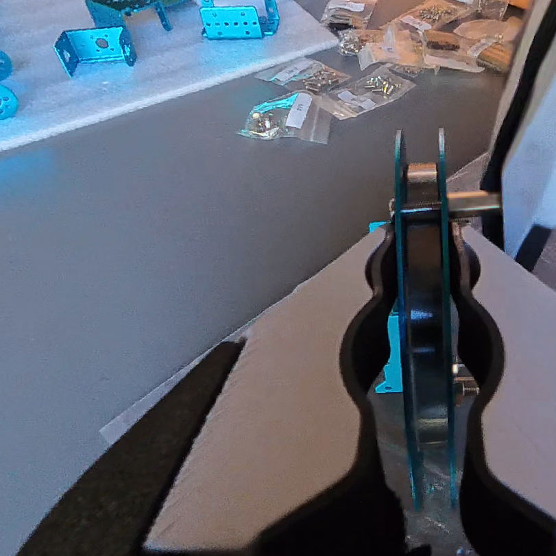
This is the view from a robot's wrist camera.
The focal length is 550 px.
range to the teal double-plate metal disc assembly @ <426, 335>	5.2 inches.
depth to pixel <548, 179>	4.7 inches.
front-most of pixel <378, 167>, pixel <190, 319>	Pixel <190, 319>.
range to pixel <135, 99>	16.5 inches.
